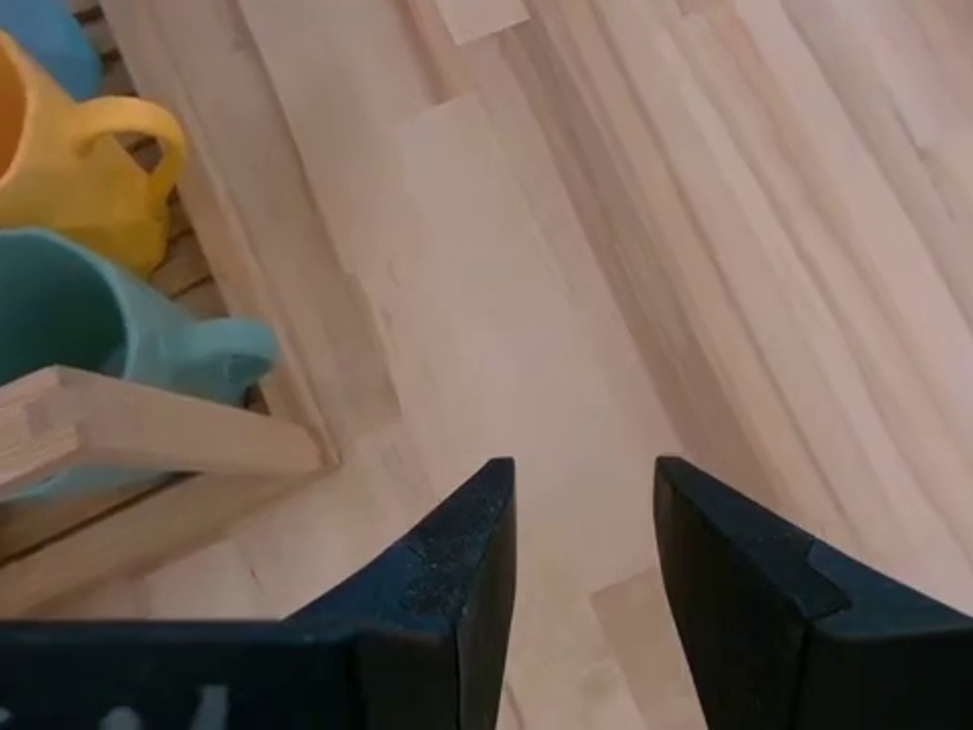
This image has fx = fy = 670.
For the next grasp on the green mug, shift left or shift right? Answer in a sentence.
Pretty sure it's left.

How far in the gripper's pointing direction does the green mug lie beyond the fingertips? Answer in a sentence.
I'd say 0.128 meters.

